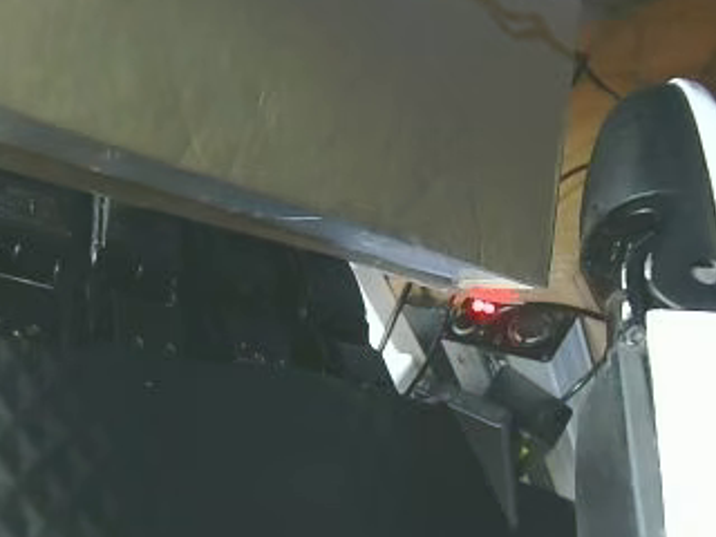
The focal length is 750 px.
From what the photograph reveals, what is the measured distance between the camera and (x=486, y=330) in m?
0.540

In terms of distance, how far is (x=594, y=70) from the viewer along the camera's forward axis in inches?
26.74

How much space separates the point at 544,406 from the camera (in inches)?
19.73

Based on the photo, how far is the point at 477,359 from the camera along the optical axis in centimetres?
54.1
